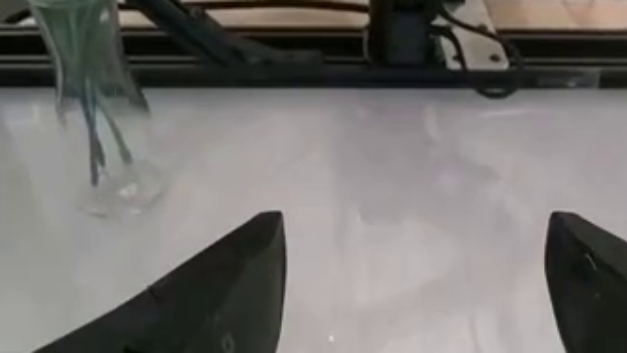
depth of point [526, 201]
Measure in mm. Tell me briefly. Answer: The camera is 381 mm from point [526, 201].
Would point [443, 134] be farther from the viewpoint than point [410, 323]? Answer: Yes
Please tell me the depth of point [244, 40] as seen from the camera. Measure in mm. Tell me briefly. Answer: It's roughly 478 mm from the lens.
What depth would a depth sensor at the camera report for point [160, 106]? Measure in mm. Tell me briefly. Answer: The camera is 471 mm from point [160, 106].
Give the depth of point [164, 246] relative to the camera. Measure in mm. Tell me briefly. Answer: It's about 363 mm away.
